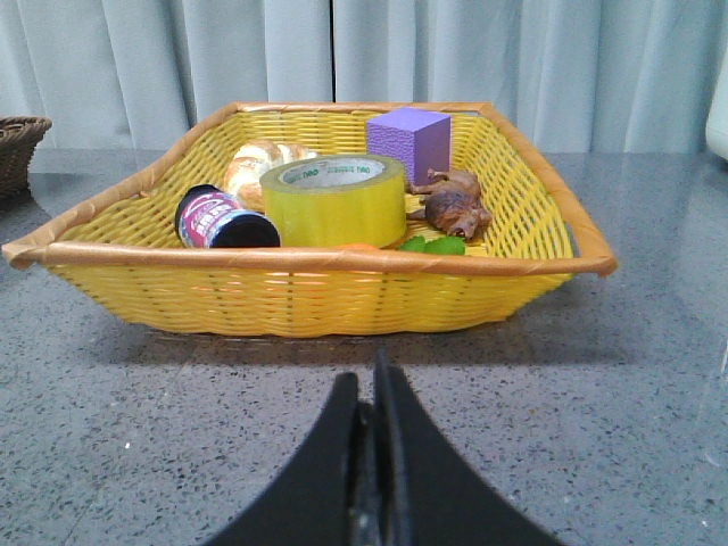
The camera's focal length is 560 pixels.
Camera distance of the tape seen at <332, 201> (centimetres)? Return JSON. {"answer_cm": 38.2}
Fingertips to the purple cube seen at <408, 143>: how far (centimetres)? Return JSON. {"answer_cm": 41.6}
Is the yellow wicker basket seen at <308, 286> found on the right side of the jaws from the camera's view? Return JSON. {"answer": false}
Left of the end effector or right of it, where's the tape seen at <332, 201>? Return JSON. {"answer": "left"}
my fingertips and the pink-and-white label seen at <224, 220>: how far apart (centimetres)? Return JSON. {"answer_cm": 24.8}
